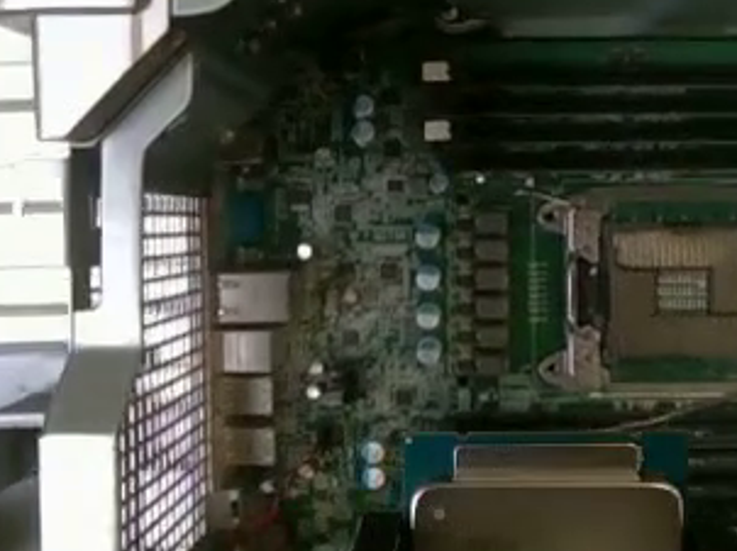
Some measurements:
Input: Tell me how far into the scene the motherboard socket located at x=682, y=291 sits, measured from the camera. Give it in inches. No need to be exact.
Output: 13 inches.
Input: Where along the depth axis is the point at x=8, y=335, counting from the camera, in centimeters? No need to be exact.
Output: 39 centimeters.
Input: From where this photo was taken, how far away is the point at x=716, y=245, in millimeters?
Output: 334 millimeters.
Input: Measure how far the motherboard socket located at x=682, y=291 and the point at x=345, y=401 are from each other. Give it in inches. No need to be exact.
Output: 5 inches.
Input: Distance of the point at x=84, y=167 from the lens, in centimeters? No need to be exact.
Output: 22 centimeters.
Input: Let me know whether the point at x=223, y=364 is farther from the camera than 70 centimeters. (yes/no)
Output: No.
